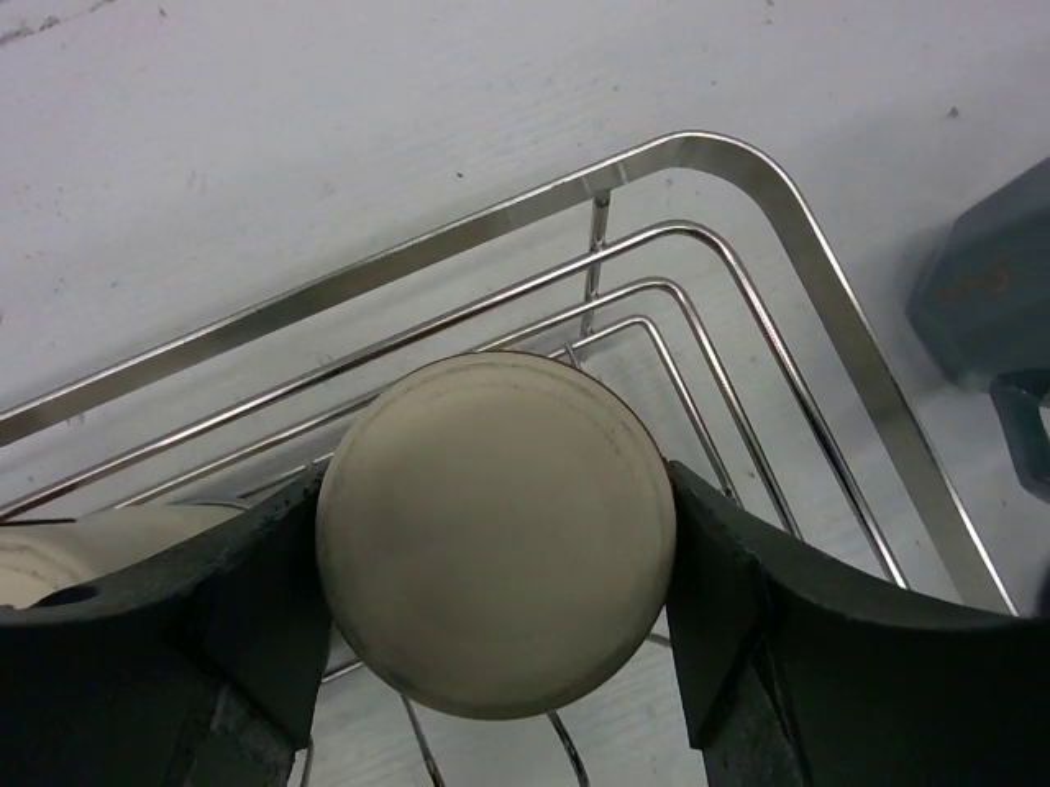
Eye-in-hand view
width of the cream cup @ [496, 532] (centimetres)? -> 6.1 centimetres
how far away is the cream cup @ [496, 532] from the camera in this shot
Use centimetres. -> 10.6 centimetres
